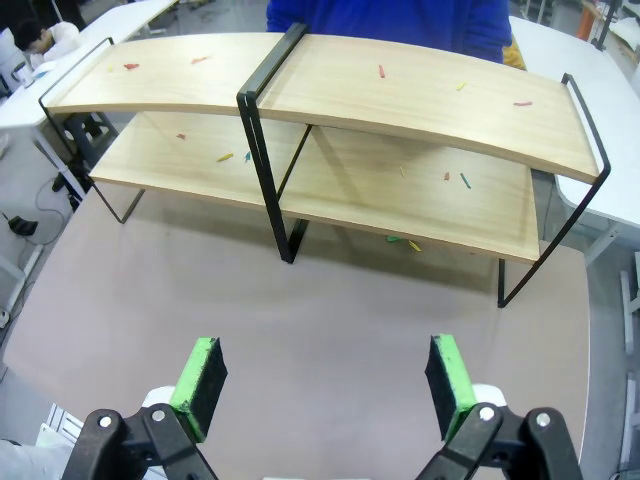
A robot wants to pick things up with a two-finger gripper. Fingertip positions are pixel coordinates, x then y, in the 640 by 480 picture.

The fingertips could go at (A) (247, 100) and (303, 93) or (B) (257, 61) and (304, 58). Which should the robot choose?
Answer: B

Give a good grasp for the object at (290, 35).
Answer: [[249, 70], [299, 63]]

